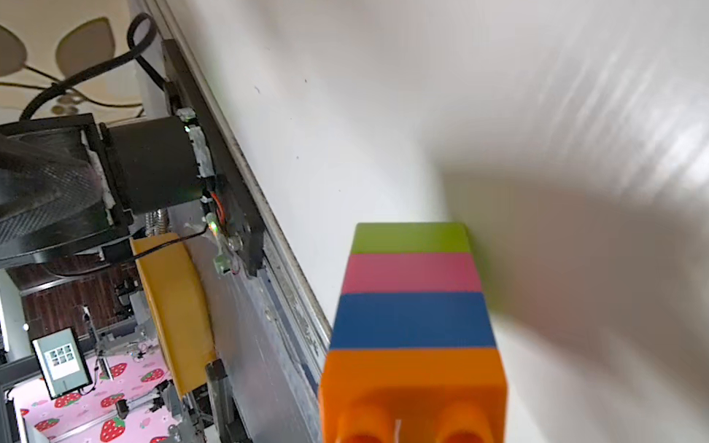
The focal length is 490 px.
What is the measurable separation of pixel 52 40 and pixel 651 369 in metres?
0.728

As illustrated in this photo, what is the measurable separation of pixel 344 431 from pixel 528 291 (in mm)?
62

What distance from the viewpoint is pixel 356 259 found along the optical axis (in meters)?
0.119

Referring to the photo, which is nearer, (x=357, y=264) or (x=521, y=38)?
(x=521, y=38)

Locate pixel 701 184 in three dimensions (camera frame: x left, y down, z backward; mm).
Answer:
(-58, -6, -76)

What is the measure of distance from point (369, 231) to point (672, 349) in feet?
0.248

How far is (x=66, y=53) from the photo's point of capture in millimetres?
659

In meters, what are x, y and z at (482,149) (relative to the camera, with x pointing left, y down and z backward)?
(-0.032, -0.016, -0.118)

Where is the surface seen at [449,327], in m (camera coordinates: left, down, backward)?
(-0.019, 0.019, -0.093)

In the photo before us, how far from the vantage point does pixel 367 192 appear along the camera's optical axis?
0.569ft

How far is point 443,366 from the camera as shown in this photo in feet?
0.274

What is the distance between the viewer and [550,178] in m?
0.103

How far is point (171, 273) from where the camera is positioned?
0.695 m

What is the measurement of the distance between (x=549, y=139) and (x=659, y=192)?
24 millimetres

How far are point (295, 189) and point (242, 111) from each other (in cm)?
5.9

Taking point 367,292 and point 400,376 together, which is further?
point 367,292

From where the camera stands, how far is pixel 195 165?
38.6cm

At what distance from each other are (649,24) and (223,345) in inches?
25.80

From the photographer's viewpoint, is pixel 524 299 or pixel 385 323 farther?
pixel 524 299

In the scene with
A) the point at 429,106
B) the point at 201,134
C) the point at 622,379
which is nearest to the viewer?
the point at 622,379

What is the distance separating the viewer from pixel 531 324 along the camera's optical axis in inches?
4.80

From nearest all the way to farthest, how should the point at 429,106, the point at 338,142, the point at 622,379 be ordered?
the point at 622,379
the point at 429,106
the point at 338,142

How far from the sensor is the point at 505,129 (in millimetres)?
110
